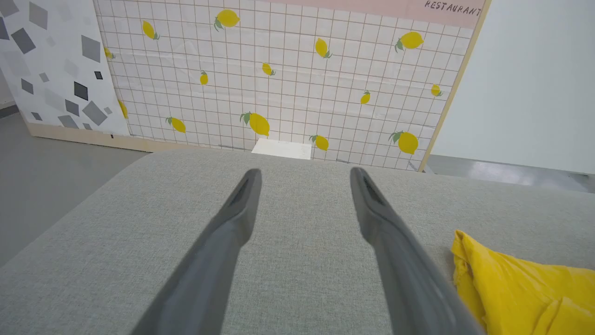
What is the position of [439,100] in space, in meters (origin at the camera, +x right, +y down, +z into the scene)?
(0.505, -0.205, 0.792)

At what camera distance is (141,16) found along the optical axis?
72.7 cm

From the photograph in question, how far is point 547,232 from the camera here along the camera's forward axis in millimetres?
283

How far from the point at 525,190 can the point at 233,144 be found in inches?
35.11

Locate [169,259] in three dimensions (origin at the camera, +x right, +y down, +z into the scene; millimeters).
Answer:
(-123, 98, 216)

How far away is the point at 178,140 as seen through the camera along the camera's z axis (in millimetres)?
974

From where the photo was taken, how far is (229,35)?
2.431 feet

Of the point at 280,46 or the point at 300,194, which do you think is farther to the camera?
the point at 280,46

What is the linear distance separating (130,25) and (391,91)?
920 mm

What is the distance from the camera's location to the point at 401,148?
0.894m

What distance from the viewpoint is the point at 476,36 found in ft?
2.259

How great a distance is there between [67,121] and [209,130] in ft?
2.215

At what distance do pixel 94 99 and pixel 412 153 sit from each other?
4.297 feet

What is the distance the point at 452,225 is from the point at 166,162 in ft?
1.422

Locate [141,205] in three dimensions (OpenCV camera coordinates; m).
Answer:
(-0.196, 0.059, 0.283)

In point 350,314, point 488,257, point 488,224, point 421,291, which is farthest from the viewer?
point 488,224

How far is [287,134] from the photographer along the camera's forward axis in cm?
90.9

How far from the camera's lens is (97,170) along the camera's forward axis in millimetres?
909

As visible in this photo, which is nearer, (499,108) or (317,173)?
(317,173)

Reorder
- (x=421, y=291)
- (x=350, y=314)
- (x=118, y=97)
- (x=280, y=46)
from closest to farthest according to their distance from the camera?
(x=421, y=291), (x=350, y=314), (x=280, y=46), (x=118, y=97)

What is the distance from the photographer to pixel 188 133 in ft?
3.113

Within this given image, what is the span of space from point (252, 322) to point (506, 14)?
3.874ft

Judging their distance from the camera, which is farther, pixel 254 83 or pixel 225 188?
pixel 254 83
